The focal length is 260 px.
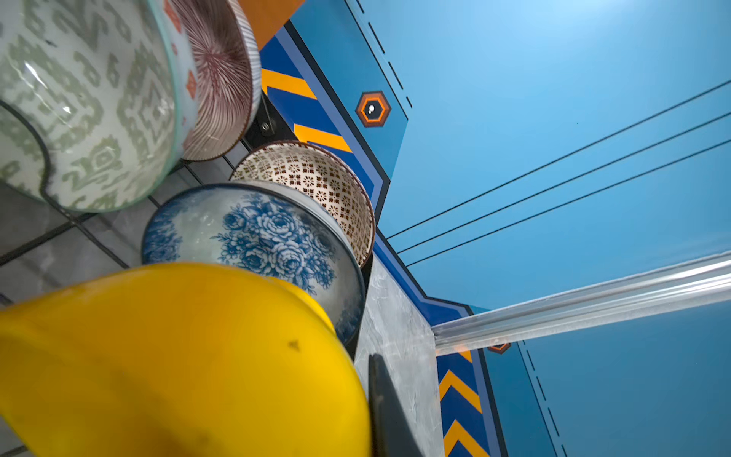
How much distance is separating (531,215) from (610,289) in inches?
7.88

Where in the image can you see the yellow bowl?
(178, 356)

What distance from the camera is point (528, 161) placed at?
34.9 centimetres

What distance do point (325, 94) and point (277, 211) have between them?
9.24 inches

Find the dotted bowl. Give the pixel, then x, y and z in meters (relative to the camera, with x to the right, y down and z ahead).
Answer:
(316,178), at (-0.028, -0.028, 0.183)

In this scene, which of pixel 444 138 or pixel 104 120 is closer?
pixel 104 120

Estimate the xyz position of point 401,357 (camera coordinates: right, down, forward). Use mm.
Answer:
(65, 186, 374)

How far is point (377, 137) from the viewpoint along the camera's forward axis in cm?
36.1

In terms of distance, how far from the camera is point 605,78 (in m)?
0.288

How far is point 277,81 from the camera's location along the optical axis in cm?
33.7

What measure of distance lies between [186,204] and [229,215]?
0.034 meters

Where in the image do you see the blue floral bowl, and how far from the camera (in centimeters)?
[257,233], 17.0 centimeters

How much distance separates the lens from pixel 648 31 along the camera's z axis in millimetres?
262

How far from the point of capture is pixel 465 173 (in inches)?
14.62

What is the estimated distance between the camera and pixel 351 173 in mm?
177

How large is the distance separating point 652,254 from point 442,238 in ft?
1.029

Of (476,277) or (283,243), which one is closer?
(283,243)

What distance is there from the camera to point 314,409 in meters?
0.053

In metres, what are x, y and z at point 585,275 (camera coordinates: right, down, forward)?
(0.391, 0.087, 0.437)

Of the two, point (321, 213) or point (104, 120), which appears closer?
point (321, 213)
